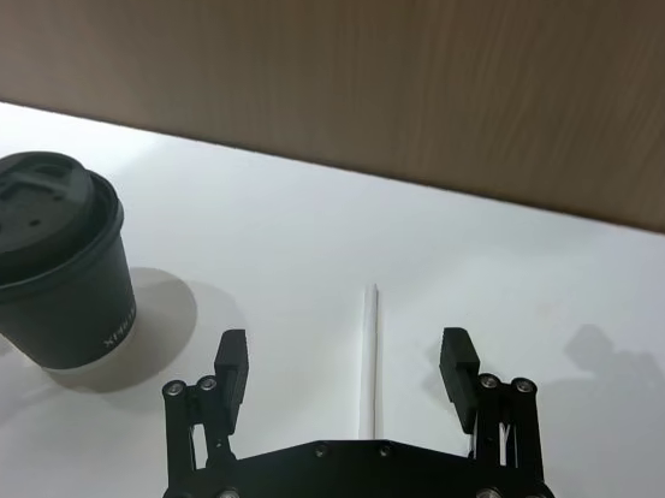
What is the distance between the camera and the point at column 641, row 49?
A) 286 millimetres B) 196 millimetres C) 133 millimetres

A) 286 millimetres

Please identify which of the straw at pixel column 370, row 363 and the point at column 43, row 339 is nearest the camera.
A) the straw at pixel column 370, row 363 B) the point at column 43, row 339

B) the point at column 43, row 339

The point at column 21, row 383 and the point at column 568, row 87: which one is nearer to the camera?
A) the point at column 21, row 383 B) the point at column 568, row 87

A) the point at column 21, row 383

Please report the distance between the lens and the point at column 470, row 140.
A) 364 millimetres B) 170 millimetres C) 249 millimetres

A) 364 millimetres

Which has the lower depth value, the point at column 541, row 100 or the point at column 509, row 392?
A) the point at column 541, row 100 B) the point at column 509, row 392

B) the point at column 509, row 392

